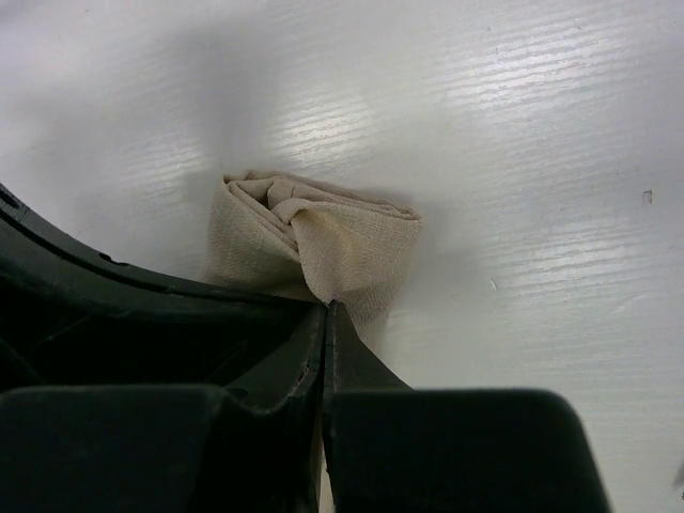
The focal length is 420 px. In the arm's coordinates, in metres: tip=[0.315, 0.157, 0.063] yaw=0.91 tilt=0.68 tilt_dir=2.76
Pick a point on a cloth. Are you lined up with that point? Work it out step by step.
Cloth: at (295, 237)
Going straight down, the gripper lands at: (351, 284)
Offset right in the picture ≈ -0.013 m
Offset up in the picture ≈ 0.025 m
Picture right, in the arm's axes = (cos(yaw), sin(yaw)) = (cos(0.91), sin(0.91)) = (0.614, 0.790)
Picture up, in the arm's axes = (-sin(yaw), cos(yaw)) = (-0.790, 0.614)
Move = offset right · picture right + offset up · picture up = -0.013 · (0.614, 0.790) + 0.025 · (-0.790, 0.614) = (-0.028, 0.005) m
Goal = tip + move = (0.315, 0.157) + (-0.028, 0.005) = (0.287, 0.162) m
Length of the move = √((-0.028)² + 0.005²) = 0.028 m
Lined up (within 0.02 m)? 0.028 ≥ 0.02, so no
